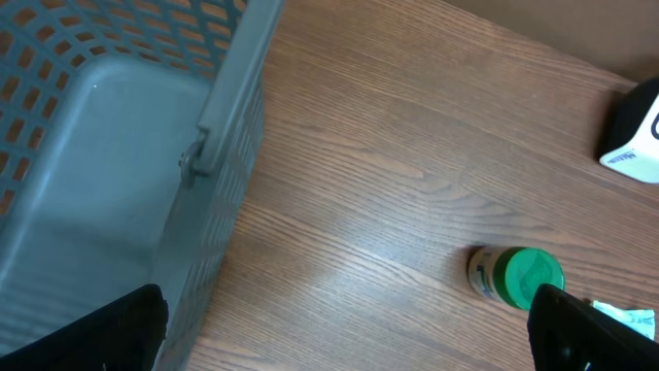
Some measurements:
Checking alignment with the green-lidded jar: does the arm go left or right?
(A) right
(B) left
A

Is the basket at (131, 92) on the gripper's right or left side?
(A) left
(B) right
A

